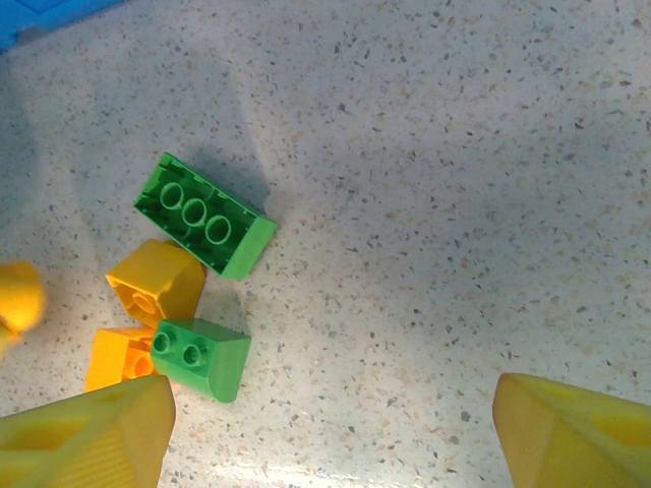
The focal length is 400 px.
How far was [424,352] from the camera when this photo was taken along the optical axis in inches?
6.38

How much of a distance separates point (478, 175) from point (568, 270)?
0.050 meters

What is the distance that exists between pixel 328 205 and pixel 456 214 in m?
0.057

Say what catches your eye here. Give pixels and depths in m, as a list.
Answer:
- speckled counter (458,183): 0.167 m
- short green brick (201,356): 0.158 m
- long green brick (203,216): 0.179 m
- orange brick (117,356): 0.173 m
- yellow brick (155,283): 0.176 m

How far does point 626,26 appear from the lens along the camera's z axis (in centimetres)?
15.4

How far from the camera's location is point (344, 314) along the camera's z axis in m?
0.175

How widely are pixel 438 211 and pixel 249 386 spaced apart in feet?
0.382

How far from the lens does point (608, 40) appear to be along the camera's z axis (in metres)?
0.155

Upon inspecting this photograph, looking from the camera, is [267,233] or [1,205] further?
[1,205]

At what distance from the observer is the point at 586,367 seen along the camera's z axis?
5.64 inches

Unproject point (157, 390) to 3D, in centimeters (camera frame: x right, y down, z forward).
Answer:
(-3.7, 3.1, 8.5)

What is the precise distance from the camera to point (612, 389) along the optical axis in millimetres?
140

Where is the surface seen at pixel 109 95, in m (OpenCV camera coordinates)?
(-0.132, -0.093, 0.240)

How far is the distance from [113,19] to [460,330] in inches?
10.74

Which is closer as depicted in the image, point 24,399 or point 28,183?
point 24,399

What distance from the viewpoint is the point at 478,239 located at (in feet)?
0.529

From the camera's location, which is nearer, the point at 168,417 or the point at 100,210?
the point at 168,417

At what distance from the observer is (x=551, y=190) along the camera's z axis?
155mm
